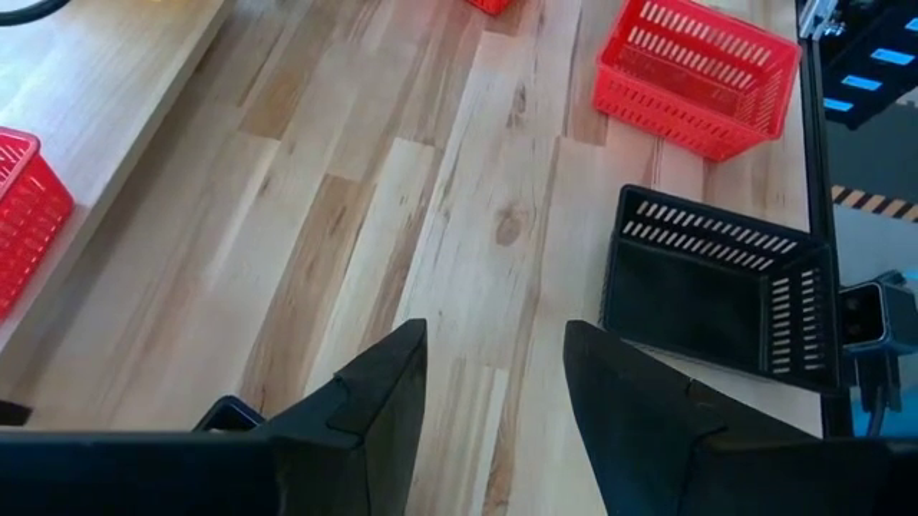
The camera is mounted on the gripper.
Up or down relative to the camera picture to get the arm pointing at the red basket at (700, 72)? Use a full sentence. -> Going by the hand-eye camera, the hand must shift toward the red basket at (700, 72) up.
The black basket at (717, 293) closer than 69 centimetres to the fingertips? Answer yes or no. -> Yes
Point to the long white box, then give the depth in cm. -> No long white box in view, so I can't say.
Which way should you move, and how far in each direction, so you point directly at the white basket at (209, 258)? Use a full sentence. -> I can't answer that: there isn't a white basket in the photo.
